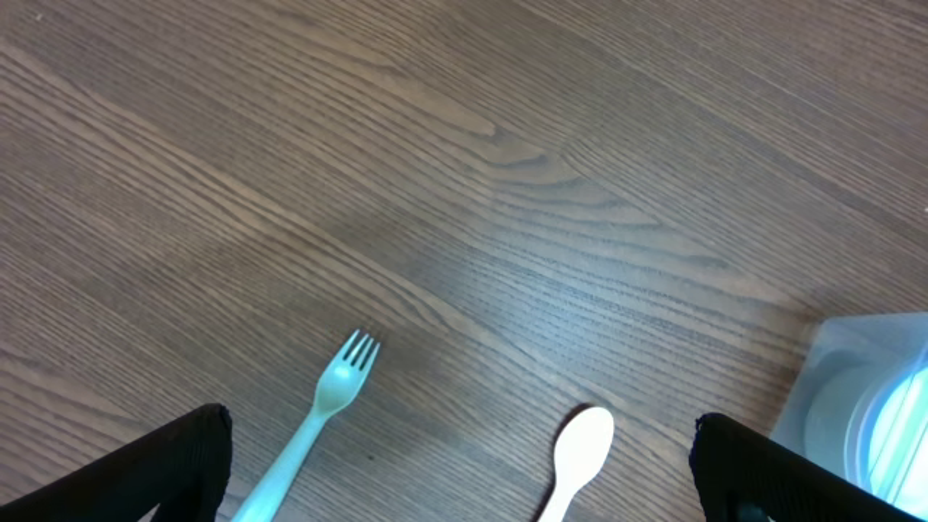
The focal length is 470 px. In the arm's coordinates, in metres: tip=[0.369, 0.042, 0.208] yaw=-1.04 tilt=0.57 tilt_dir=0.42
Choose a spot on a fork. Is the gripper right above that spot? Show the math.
Fork: at (345, 371)
Going straight down, the gripper lands at: (438, 350)
Offset right in the image: about -0.058 m
Offset up in the image: about -0.014 m
Image right, in the arm's axes = (cos(yaw), sin(yaw)) = (cos(-1.04), sin(-1.04)) = (0.506, -0.862)
Image up, in the arm's axes = (-sin(yaw), cos(yaw)) = (0.862, 0.506)
Move = offset right * image right + offset up * image up = -0.058 * (0.506, -0.862) + (-0.014) * (0.862, 0.506) = (-0.041, 0.043) m
New position = tip + move = (0.369, 0.042) + (-0.041, 0.043) = (0.328, 0.085) m
Length of the move = sqrt((-0.041)^2 + 0.043^2) = 0.059 m
Lined up (within 0.02 m)? 0.059 >= 0.02, so no
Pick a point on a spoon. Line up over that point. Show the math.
Spoon: at (585, 440)
Going straight down, the gripper lands at: (438, 350)
Offset right in the image: about 0.096 m
Offset up in the image: about -0.058 m
Image right, in the arm's axes = (cos(yaw), sin(yaw)) = (cos(-1.04), sin(-1.04)) = (0.506, -0.862)
Image up, in the arm's axes = (-sin(yaw), cos(yaw)) = (0.862, 0.506)
Move = offset right * image right + offset up * image up = 0.096 * (0.506, -0.862) + (-0.058) * (0.862, 0.506) = (-0.001, -0.112) m
New position = tip + move = (0.369, 0.042) + (-0.001, -0.112) = (0.368, -0.070) m
Length of the move = sqrt((-0.001)^2 + (-0.112)^2) = 0.112 m
Already lined up (within 0.02 m)? 0.112 >= 0.02, so no
